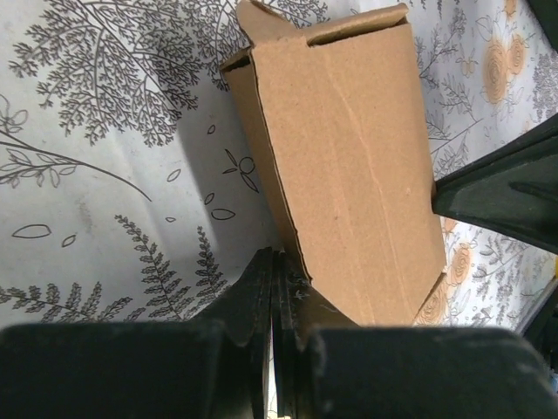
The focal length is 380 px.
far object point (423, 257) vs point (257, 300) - point (423, 257)
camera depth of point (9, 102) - 0.097 m
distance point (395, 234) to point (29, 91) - 0.133 m
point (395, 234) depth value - 0.154 m
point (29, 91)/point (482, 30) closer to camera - point (29, 91)
